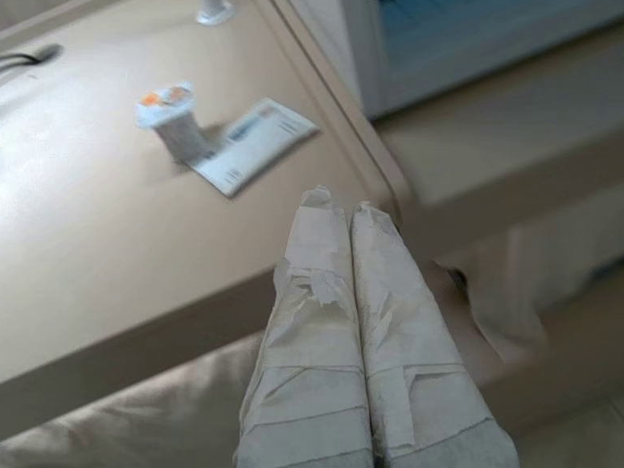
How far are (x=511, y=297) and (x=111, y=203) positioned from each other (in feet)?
1.985

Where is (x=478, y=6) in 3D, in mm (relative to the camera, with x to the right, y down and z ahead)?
(166, -226, 533)

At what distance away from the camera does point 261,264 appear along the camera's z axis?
46.3cm

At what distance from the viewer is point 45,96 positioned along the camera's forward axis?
0.769 m

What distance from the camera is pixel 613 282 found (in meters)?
0.895

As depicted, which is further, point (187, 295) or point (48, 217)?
point (48, 217)

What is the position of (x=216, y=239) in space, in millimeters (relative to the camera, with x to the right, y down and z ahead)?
(-91, 5, 497)

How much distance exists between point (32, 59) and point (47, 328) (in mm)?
565

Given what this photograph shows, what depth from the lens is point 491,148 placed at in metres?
0.486

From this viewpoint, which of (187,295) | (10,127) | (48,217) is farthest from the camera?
(10,127)

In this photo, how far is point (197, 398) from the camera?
78.2 centimetres

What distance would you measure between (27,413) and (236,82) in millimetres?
438

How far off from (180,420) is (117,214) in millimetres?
389

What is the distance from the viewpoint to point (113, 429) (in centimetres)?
78.8

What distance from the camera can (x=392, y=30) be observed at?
0.543 metres

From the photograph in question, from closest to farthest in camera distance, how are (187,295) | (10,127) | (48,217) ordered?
1. (187,295)
2. (48,217)
3. (10,127)

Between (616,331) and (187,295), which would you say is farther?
(616,331)

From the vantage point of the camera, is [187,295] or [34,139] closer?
[187,295]

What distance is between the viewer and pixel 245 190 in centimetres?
52.9

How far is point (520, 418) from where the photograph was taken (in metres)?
1.033

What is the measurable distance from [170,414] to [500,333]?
1.803 ft

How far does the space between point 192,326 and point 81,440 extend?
0.461 metres

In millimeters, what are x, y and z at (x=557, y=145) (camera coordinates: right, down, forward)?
(217, -78, 471)
